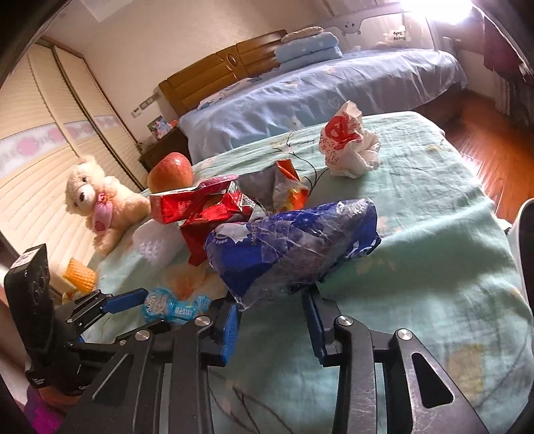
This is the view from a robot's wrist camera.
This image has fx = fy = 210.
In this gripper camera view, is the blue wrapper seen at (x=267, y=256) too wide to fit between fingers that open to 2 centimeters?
Yes
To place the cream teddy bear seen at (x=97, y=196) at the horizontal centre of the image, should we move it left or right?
Right
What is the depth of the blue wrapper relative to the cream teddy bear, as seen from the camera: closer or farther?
Closer
